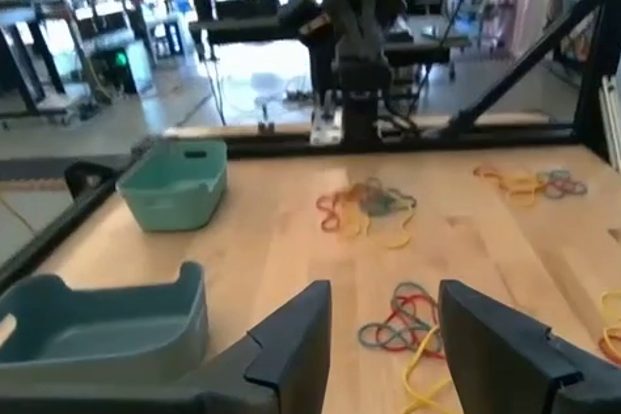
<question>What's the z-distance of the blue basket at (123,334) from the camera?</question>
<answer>~14.2 in.</answer>
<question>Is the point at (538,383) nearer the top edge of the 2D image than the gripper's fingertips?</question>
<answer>No.</answer>
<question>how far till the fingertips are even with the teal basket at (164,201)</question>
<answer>~14.3 in.</answer>
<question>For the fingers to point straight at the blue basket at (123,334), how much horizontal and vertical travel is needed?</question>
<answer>8.0 in to the left and 5.9 in down.</answer>
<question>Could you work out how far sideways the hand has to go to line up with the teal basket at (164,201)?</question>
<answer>8.6 in to the left.</answer>
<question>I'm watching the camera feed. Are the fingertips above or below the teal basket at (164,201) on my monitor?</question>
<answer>Below.</answer>
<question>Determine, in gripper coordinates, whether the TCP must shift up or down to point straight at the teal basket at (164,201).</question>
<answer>Down.</answer>
